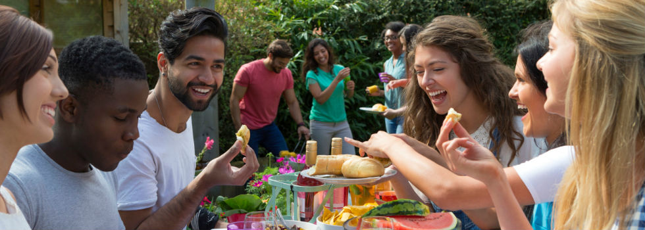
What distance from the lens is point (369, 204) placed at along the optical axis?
255 centimetres

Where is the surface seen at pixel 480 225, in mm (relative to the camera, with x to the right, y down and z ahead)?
(750, 523, 2367)

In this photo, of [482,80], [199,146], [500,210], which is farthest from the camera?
[199,146]

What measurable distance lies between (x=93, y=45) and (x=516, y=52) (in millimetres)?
1950

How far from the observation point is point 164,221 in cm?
232

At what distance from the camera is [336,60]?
828 cm

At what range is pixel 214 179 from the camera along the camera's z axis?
2.30 m

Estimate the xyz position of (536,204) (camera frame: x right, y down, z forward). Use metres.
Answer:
(0.95, 0.40, 2.23)

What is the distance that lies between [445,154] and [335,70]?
5.42m

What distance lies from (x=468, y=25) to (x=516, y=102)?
51 centimetres

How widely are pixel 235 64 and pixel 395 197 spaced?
5.10 meters

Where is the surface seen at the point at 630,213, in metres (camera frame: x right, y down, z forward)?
(0.82, 0.27, 1.34)

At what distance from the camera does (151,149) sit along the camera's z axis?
244 cm

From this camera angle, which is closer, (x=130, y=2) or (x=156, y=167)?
(x=156, y=167)

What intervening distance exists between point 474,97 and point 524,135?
1.31 feet

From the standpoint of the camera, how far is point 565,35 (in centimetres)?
144

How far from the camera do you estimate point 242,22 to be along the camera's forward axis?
7.80m

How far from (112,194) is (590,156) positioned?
69.4 inches

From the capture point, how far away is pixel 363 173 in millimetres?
2148

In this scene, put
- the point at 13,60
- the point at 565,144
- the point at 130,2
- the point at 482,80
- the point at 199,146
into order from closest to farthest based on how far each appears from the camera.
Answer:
the point at 13,60
the point at 565,144
the point at 482,80
the point at 199,146
the point at 130,2

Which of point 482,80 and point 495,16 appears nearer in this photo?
point 482,80

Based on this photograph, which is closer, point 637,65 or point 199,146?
point 637,65

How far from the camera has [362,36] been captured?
9.42m
